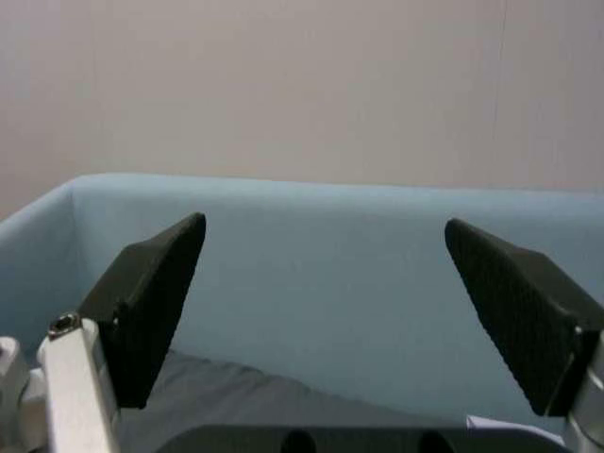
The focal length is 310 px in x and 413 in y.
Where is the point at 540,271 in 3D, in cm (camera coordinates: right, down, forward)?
(7.0, 0.9, 8.8)

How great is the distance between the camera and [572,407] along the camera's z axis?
0.246 feet

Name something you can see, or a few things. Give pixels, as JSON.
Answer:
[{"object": "light-blue backrest", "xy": [321, 265]}]

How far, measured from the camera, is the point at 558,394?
0.248ft

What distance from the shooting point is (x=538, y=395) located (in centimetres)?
8.1

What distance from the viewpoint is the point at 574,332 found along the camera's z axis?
0.071 metres

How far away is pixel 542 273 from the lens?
0.087 meters

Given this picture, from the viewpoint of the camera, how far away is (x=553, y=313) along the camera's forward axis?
0.249 ft

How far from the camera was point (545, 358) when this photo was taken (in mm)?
79

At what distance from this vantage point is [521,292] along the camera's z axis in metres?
0.086
